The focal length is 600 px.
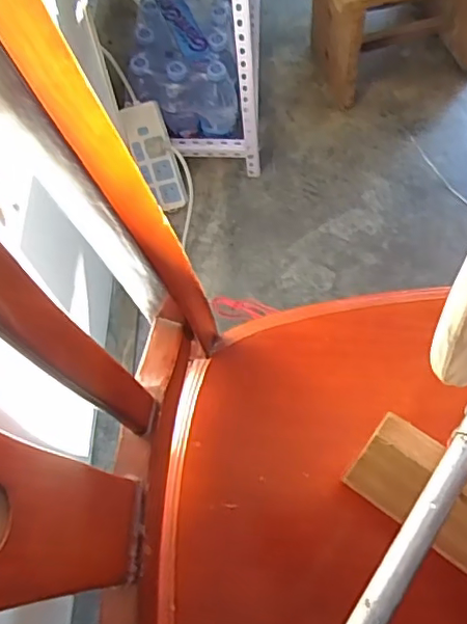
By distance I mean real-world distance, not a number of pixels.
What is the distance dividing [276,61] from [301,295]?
541 mm

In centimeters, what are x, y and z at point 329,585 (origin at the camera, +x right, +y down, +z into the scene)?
(7.7, 21.7, 49.1)

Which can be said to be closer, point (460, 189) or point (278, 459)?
point (278, 459)

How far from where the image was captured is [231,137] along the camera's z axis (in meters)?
1.082

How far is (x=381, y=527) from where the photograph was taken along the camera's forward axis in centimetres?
49.6

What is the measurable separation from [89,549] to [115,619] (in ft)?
0.356

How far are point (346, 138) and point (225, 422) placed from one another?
796 mm

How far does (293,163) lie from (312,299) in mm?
289

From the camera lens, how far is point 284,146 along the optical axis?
1.140 meters

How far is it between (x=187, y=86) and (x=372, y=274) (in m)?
0.456

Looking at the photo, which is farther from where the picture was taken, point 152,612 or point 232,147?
point 232,147

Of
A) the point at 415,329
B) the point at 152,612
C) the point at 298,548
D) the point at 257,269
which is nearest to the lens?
the point at 152,612

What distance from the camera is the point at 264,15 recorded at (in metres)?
1.281

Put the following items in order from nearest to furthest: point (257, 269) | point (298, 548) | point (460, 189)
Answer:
point (298, 548) < point (257, 269) < point (460, 189)

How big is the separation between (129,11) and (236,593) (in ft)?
4.057

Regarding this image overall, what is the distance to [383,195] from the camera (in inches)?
43.48

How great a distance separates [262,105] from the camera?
1189mm

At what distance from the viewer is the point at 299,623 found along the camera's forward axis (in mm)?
485

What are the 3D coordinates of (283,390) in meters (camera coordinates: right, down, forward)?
(0.045, 0.069, 0.532)

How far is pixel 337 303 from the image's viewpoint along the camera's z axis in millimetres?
565

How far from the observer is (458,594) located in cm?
51.3

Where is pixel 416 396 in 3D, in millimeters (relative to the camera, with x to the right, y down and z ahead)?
(161, 73, 524)

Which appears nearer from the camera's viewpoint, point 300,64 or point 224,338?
point 224,338
